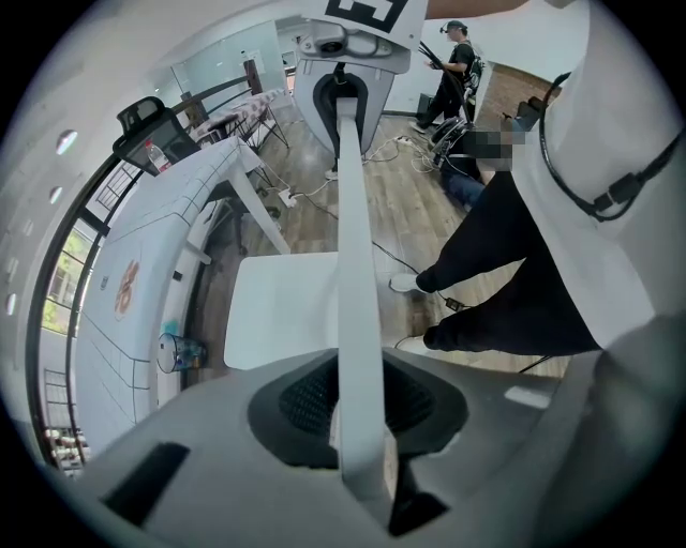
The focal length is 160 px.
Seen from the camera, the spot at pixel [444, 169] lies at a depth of 4.0 ft.
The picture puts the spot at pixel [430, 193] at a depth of 4.2 ft.
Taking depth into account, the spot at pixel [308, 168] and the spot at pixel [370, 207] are 2.8 ft apart.
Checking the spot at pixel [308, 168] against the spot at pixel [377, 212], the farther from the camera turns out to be the spot at pixel [308, 168].
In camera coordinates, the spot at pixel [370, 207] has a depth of 4.0 ft.
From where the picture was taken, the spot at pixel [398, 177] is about 4.5 ft away.
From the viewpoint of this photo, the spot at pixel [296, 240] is 3.7 ft away.
